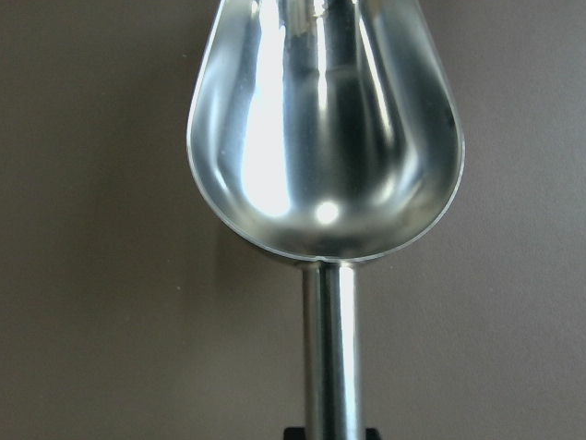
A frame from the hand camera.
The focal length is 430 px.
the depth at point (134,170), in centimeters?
21.8 cm
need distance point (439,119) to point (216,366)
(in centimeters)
14.7 cm
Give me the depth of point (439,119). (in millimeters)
163 mm
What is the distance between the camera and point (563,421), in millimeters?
192 mm
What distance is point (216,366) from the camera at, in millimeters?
202 mm
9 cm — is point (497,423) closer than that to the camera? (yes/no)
no
